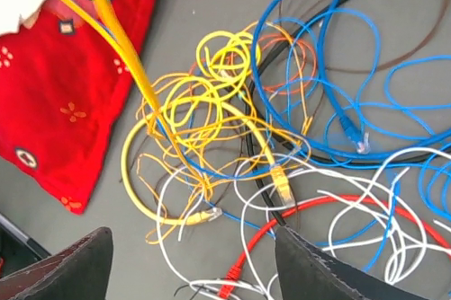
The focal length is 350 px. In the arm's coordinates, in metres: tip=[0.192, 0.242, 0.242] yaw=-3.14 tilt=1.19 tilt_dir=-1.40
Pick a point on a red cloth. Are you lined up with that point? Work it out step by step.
Red cloth: pixel (31, 103)
Going straight down, the gripper lands at: (283, 267)
Error right in the image: about -0.280 m
Error up in the image: about 0.196 m
Image right, in the arm's axes = (cos(yaw), sin(yaw)) = (cos(-3.14), sin(-3.14)) = (-1.000, -0.002)
Image up, in the arm's axes = (-sin(yaw), cos(yaw)) = (0.002, -1.000)
Move = error right * image right + error up * image up = -0.280 * (-1.000, -0.002) + 0.196 * (0.002, -1.000) = (0.280, -0.195) m
Goal = tip + move = (0.192, 0.242) + (0.280, -0.195) = (0.472, 0.047) m
Distance to move = sqrt(0.280^2 + (-0.195)^2) = 0.341 m
Lined up (within 0.02 m)? 0.341 >= 0.02, so no
